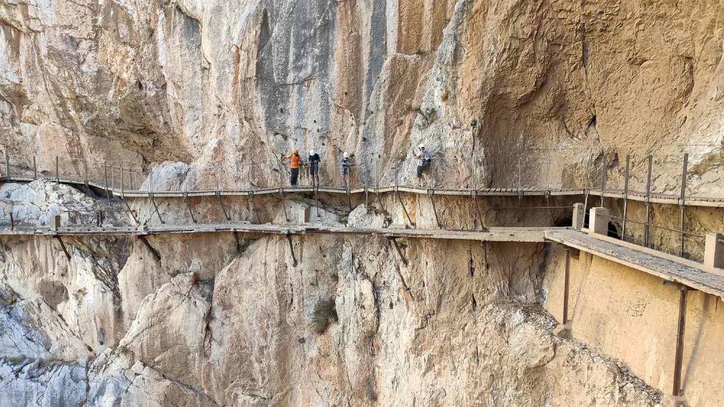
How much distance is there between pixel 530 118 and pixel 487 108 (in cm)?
139

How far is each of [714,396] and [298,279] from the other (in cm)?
1160

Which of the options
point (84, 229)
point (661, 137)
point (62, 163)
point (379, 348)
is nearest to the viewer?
point (661, 137)

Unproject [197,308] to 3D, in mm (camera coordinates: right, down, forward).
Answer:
(-5789, 3698, 16703)

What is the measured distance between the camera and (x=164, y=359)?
16.7m

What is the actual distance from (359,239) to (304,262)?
2.11 metres

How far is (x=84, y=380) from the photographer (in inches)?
701

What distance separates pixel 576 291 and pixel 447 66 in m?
7.25

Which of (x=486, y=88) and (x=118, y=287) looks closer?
(x=486, y=88)

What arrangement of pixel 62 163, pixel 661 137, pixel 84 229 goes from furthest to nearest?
1. pixel 62 163
2. pixel 84 229
3. pixel 661 137

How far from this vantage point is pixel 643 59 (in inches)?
488

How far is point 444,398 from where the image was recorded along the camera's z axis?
13211 mm

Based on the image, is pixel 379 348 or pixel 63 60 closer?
pixel 379 348

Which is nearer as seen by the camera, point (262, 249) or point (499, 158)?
point (499, 158)

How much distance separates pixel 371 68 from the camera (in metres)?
16.1

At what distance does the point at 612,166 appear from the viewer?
1336 cm

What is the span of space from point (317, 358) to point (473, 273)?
6218 millimetres

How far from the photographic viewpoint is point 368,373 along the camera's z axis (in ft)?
49.3

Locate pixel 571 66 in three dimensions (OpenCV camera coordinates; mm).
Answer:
(5846, -3814, 13219)

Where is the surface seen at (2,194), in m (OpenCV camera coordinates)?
(-15.86, -0.39, 20.91)

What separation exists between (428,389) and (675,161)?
8752mm

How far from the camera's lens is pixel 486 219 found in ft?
44.5

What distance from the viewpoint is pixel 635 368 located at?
9398mm
